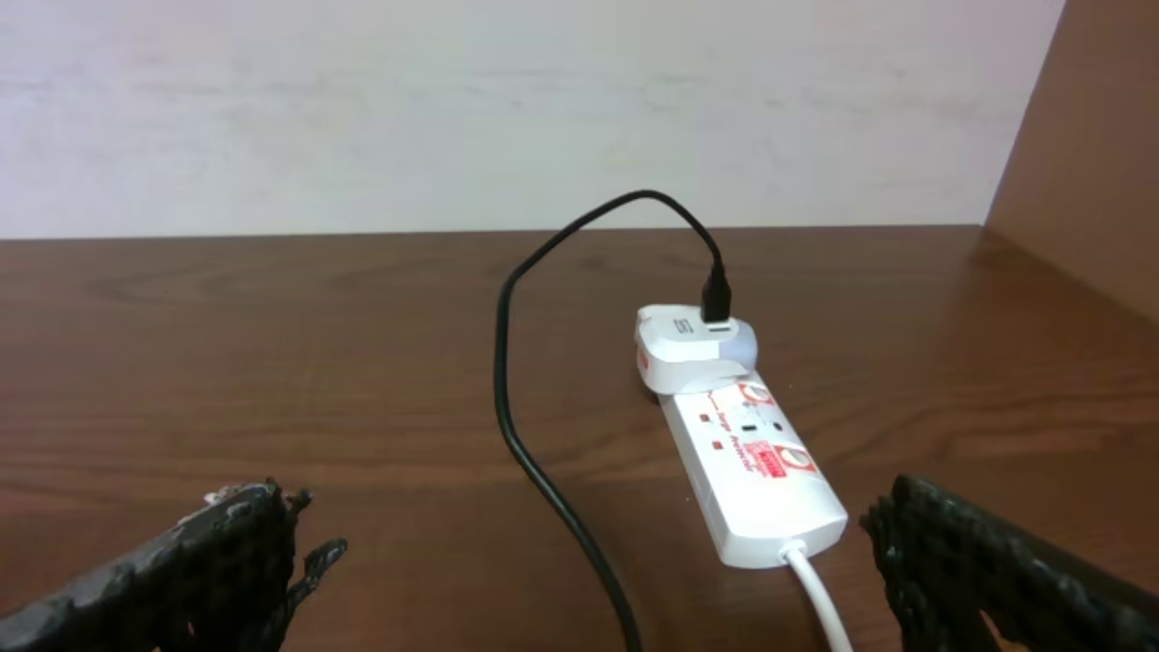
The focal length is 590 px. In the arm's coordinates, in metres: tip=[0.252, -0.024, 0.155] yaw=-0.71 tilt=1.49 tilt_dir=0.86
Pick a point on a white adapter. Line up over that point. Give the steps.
White adapter: at (692, 350)
Spot straight below the gripper: below the image
Offset right in the image ≈ 0.069 m
Offset up in the image ≈ 0.225 m
Image right, in the arm's axes = (cos(yaw), sin(yaw)) = (cos(-0.71), sin(-0.71)) = (0.758, -0.652)
Image up, in the arm's axes = (-sin(yaw), cos(yaw)) = (0.652, 0.758)
Move = offset right × image right + offset up × image up = 0.069 × (0.758, -0.652) + 0.225 × (0.652, 0.758) = (0.199, 0.126) m
New position = tip + move = (0.252, -0.024) + (0.199, 0.126) = (0.451, 0.102) m
Length of the move = √(0.199² + 0.126²) = 0.236 m
Lined up to begin with (within 0.02 m)? 0.236 ≥ 0.02, so no
